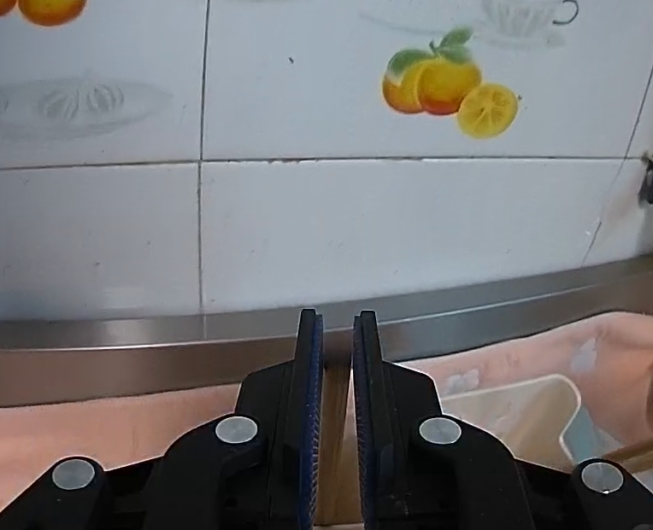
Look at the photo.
please estimate depth for the spot at pixel column 185, row 87
Write numbers in words.
two hundred forty-eight millimetres
Could you figure out which of the spot at pixel column 177, row 53 and the spot at pixel column 396, row 137 is farther away?
the spot at pixel column 396, row 137
Between the spot at pixel column 529, row 527 and the spot at pixel column 177, row 53, how far is it? Write numbers in words.
two hundred forty-six millimetres
Give the depth of the spot at pixel column 114, row 213 relative to the camera. Write numbers in words.
two hundred seventy-nine millimetres
What distance is the spot at pixel column 343, row 26 from the camera at? Write numbers in words.
two hundred fifty-two millimetres
please estimate depth for the spot at pixel column 167, row 321
Write numbers in words.
three hundred twenty-eight millimetres
Checking: how far is the spot at pixel column 529, row 527 from my camera right now? Write numbers in words.
fifty-nine millimetres
